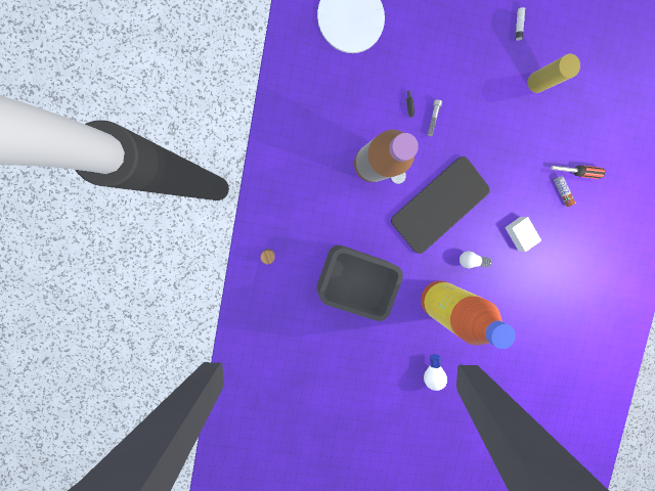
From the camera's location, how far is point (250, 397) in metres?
0.573

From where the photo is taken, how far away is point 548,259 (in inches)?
24.06

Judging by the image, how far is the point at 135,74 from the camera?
125.5 cm

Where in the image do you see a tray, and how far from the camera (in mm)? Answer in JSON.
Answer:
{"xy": [358, 282], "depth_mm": 572}

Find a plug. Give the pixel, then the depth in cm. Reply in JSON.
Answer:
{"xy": [410, 104], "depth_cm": 54.7}

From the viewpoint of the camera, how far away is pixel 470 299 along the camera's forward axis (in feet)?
1.560

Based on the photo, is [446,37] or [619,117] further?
[619,117]

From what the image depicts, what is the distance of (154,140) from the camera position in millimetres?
1284

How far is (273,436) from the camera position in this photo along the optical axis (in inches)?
22.99

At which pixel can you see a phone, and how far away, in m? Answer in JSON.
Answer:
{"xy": [440, 205], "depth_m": 0.570}

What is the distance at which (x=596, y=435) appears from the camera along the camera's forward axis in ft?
2.159

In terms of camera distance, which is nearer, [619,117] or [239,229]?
[239,229]

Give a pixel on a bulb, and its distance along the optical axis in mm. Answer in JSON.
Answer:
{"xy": [474, 260], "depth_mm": 566}

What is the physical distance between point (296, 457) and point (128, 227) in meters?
1.062

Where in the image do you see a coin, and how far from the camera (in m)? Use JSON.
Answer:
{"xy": [399, 178], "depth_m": 0.564}

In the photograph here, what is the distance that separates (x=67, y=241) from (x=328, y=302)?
3.954ft

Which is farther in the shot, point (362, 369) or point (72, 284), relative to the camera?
point (72, 284)

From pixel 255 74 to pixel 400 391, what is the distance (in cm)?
117.8

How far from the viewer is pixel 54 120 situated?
13.31 inches

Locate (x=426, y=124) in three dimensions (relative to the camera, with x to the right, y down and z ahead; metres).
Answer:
(0.155, -0.190, 0.563)

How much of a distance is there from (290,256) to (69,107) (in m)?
1.185

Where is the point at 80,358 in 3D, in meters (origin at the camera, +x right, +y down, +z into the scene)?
(-0.914, 0.418, 1.329)

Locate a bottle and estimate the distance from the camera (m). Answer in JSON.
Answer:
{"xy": [386, 155], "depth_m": 0.429}
